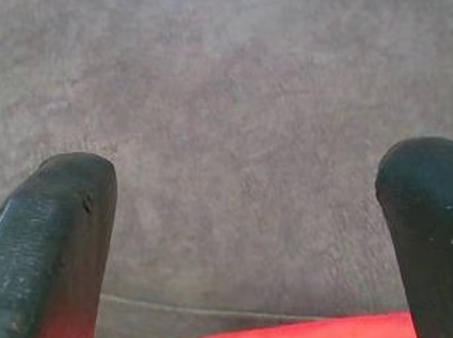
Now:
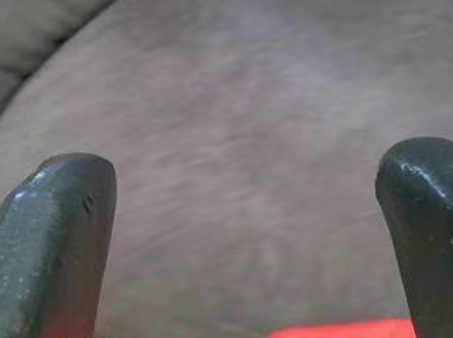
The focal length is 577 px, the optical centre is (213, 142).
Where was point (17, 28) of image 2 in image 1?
out of view
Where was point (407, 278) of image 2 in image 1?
on the gripper
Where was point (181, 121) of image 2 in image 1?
[28, 55]
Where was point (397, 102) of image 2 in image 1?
[290, 7]
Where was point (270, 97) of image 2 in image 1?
[136, 14]
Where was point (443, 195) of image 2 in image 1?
on the gripper
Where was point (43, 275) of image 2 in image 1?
on the gripper
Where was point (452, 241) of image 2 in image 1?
on the gripper
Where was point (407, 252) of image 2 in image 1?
on the gripper
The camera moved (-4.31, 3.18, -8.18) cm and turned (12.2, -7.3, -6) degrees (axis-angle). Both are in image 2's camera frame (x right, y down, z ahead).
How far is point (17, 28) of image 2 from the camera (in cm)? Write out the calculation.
In image 1: out of view, so can't triangulate
Estimated depth ≈ 54.4 cm
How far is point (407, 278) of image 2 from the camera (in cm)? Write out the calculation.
In image 1: it moves with the camera, so can't triangulate
Estimated depth ≈ 9.6 cm
